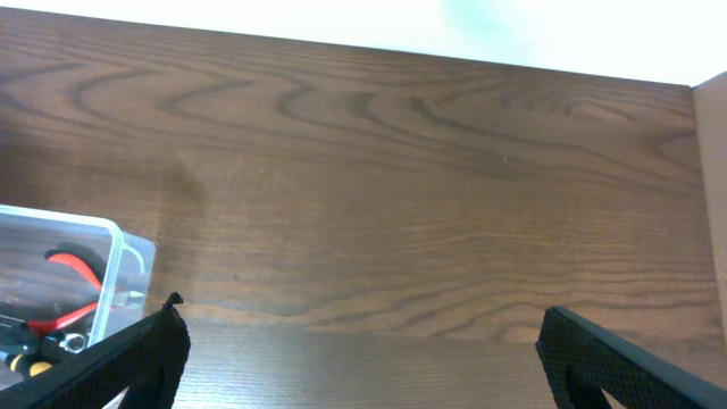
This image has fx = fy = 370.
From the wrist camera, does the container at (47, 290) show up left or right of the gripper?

The answer is left.

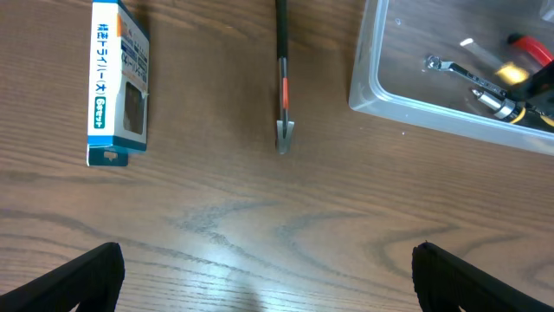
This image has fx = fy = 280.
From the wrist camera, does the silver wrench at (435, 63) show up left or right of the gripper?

The answer is right.

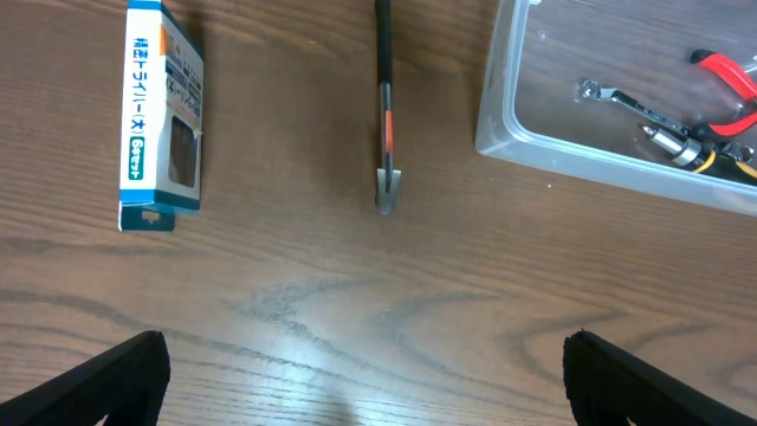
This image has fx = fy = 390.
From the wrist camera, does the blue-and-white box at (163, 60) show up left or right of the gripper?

The answer is left.

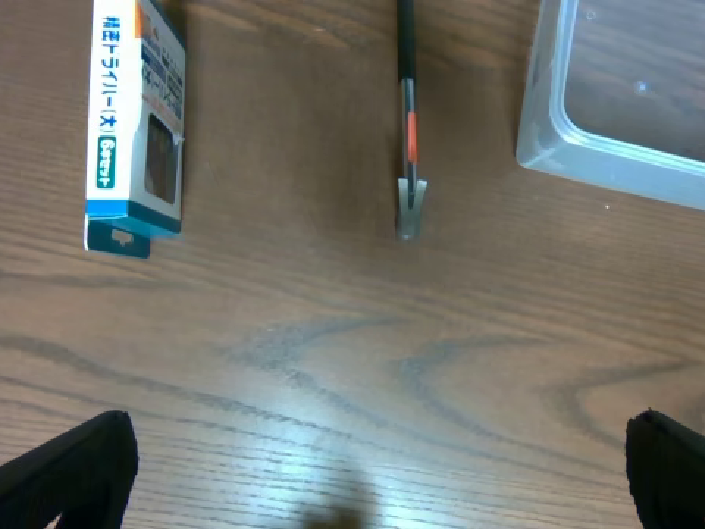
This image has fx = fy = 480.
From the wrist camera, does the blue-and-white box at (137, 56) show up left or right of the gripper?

The answer is left.

